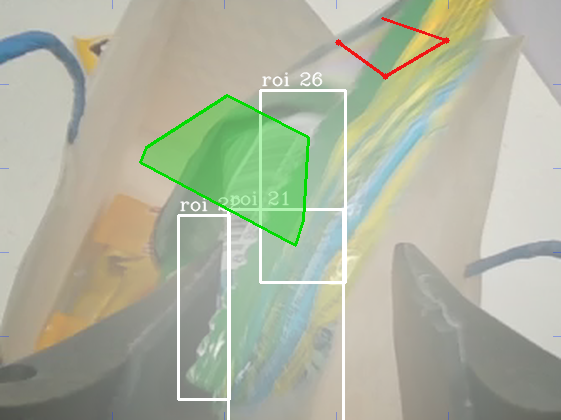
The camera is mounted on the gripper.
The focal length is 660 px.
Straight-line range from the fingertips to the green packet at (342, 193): 38 mm.
